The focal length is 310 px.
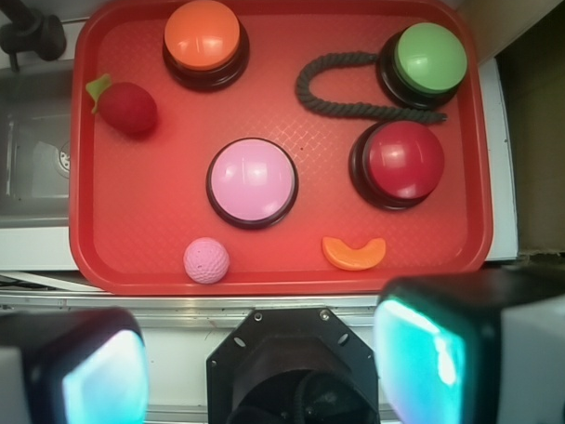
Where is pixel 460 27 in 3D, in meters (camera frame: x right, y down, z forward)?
(0.192, -0.198, 0.320)

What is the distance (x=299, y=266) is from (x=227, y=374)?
0.12 meters

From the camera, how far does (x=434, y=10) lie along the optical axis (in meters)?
0.32

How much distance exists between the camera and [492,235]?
31.1 centimetres

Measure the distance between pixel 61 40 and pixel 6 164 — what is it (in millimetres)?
143

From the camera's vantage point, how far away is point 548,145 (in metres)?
0.29

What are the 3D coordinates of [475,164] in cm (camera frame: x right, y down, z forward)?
(19.9, -4.9, 31.7)

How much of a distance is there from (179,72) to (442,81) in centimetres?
25.6

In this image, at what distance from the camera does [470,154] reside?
12.60 inches

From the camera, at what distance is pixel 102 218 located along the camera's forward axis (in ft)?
0.94

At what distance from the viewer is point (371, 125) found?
1.036 ft

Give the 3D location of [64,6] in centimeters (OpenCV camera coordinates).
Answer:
(-22.9, -21.9, 28.7)

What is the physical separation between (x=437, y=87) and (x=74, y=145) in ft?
1.16

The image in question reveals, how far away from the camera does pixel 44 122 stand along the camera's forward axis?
292 millimetres

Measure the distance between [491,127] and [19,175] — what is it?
0.50 metres

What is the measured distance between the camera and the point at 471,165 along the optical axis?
320 mm

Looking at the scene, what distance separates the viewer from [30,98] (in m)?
0.29

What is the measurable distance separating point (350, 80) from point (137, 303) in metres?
0.30
